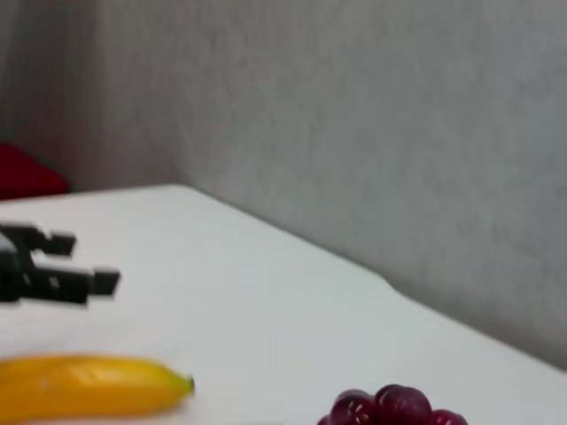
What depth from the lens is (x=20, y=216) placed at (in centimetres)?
68.3

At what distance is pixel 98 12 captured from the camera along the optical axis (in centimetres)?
105.8

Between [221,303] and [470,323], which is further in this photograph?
[470,323]

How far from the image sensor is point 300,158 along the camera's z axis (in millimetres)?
756

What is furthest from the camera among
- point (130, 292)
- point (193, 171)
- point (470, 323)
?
point (193, 171)

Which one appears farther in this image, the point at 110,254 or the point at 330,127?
the point at 330,127

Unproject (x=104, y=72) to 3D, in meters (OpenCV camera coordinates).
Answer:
(-0.370, -0.283, 1.081)

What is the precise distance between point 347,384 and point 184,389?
0.141m

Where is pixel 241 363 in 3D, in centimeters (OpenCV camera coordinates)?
(-4.0, 12.5, 44.9)

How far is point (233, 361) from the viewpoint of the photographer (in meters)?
0.450

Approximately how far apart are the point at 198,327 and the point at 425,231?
0.296 m

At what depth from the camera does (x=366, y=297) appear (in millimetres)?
612

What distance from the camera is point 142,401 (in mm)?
360

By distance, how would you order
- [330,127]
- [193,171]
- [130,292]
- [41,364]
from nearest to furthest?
1. [41,364]
2. [130,292]
3. [330,127]
4. [193,171]

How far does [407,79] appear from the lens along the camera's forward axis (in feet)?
2.050

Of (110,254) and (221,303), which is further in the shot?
(110,254)

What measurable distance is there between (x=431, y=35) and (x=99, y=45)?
728 millimetres

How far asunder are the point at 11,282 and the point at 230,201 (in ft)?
1.811

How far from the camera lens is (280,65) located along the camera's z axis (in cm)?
75.6

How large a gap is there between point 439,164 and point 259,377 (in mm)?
325

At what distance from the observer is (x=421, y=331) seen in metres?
0.556

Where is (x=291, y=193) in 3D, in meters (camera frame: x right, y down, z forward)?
(0.004, -0.030, 0.778)

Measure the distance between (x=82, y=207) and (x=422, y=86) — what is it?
47.7cm
